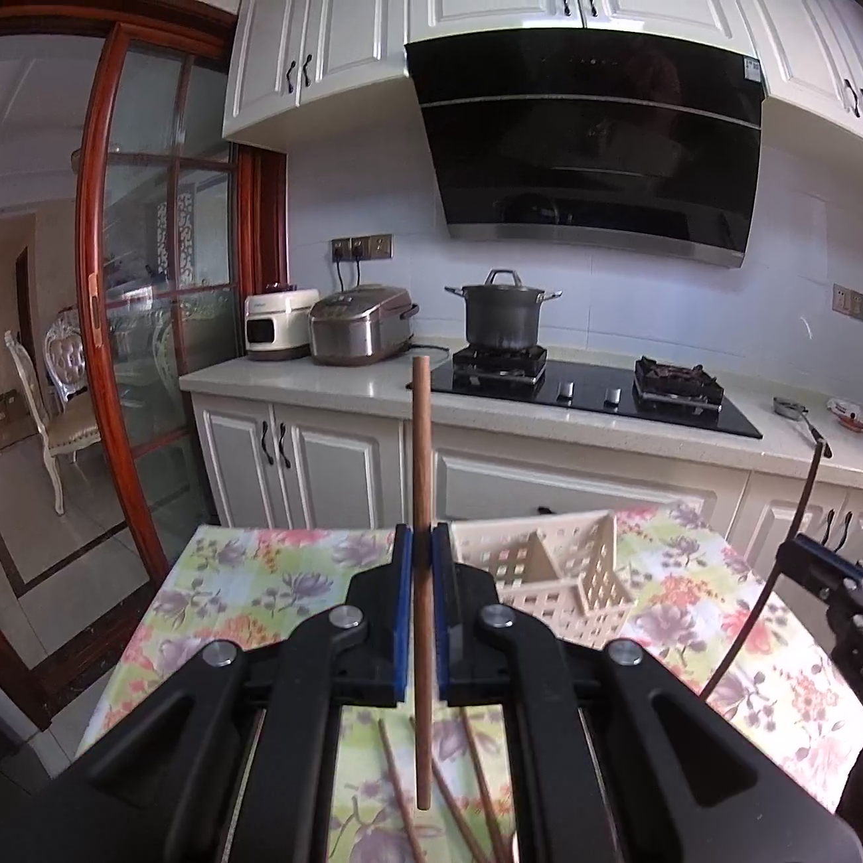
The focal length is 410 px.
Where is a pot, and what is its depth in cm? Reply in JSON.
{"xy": [499, 313], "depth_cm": 92.7}
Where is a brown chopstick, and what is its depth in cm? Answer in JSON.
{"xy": [389, 753], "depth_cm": 26.1}
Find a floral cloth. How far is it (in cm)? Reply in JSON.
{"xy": [241, 585], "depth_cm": 45.2}
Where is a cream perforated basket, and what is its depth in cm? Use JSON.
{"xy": [551, 567], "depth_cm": 29.9}
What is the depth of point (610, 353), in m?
1.180
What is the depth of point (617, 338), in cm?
115.7
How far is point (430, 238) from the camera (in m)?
1.273
